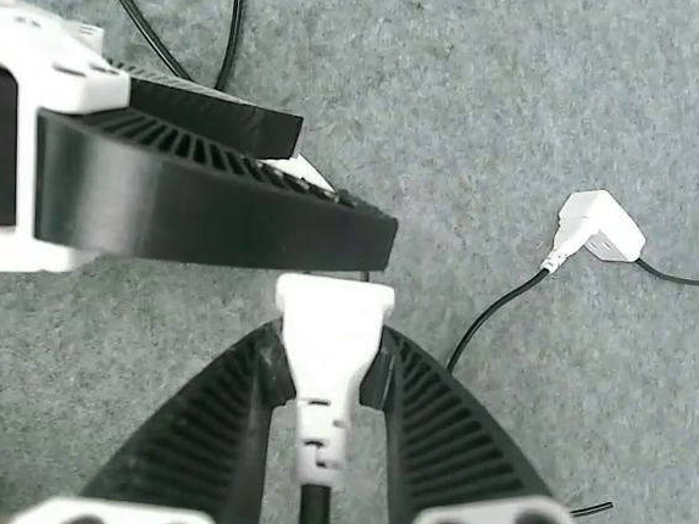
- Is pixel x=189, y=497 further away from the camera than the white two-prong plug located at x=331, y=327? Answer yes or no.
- No.
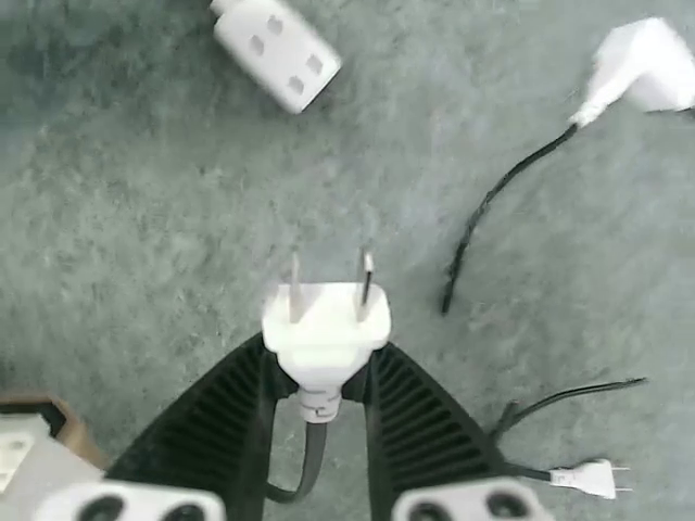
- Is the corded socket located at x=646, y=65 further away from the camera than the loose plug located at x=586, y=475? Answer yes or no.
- No.
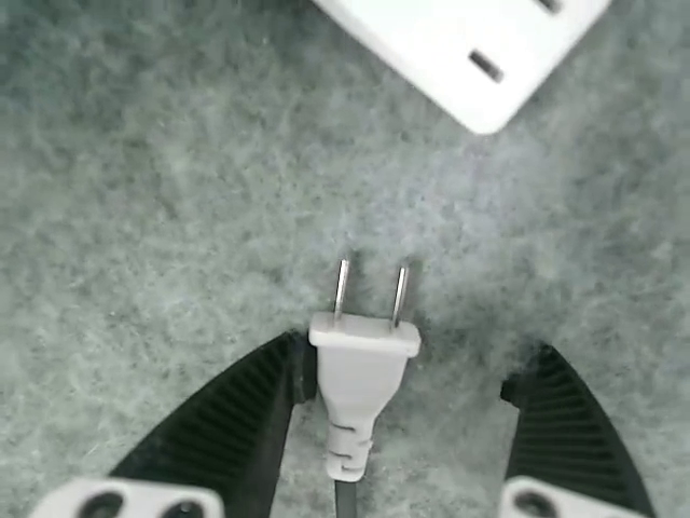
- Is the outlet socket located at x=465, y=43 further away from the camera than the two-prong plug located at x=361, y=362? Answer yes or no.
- No.
